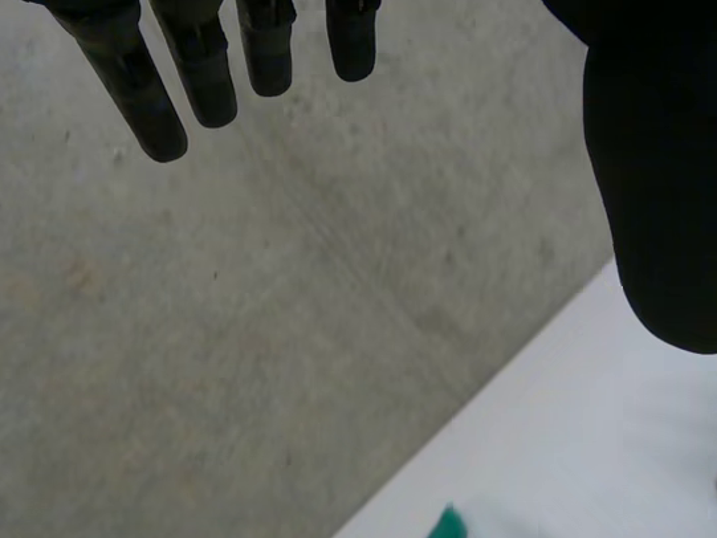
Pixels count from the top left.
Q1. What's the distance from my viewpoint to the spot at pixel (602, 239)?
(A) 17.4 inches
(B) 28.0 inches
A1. B

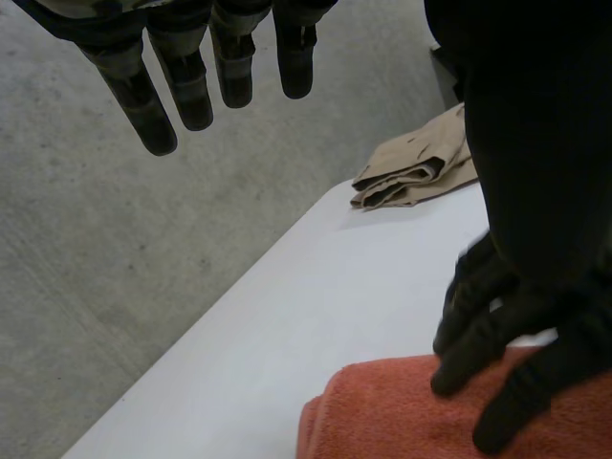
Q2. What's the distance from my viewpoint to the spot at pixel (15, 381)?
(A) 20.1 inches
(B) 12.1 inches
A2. A

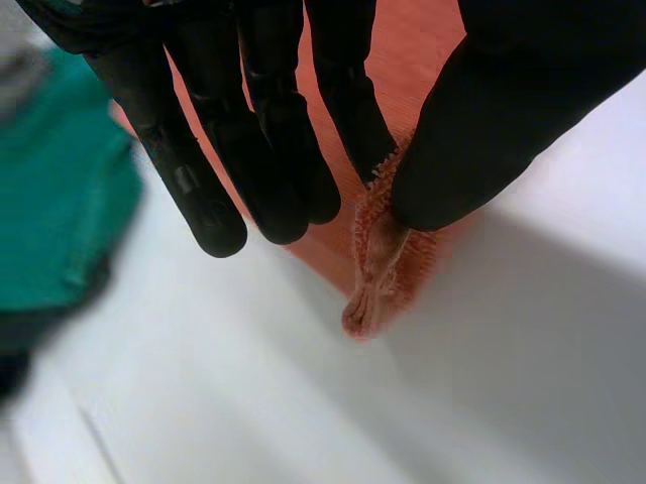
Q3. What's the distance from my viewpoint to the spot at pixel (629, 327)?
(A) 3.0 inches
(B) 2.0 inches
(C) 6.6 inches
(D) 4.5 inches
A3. C

